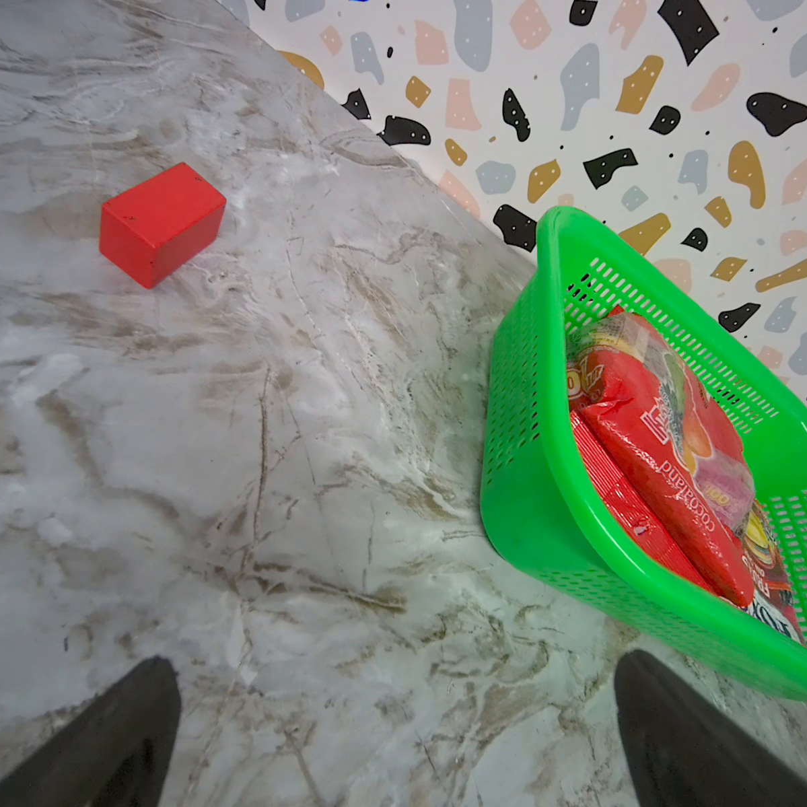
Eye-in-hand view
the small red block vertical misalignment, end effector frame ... 2.7 in up
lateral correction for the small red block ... 4.3 in left
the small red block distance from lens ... 8.3 in
